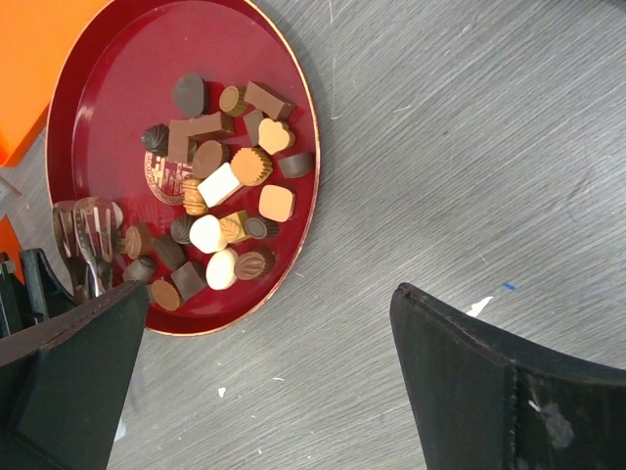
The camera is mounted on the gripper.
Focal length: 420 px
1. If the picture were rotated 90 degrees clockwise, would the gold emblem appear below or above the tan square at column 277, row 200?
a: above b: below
a
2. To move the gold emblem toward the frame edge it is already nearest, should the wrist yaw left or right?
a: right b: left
a
